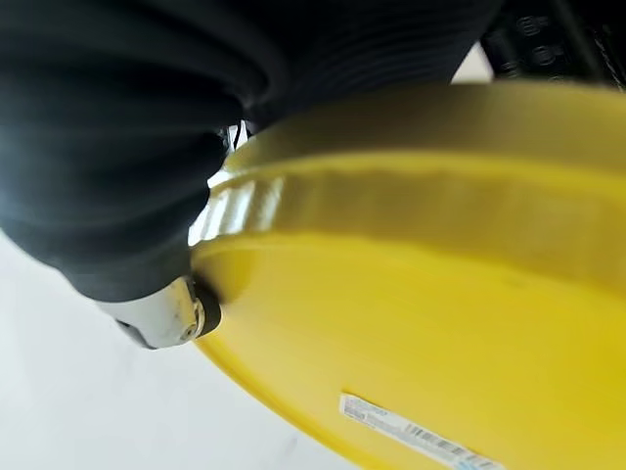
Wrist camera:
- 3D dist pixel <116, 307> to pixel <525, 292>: 124 mm
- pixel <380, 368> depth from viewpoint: 164 mm
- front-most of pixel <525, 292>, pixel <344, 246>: pixel <344, 246>
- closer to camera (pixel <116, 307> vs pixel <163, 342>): pixel <116, 307>
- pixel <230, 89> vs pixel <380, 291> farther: pixel <380, 291>
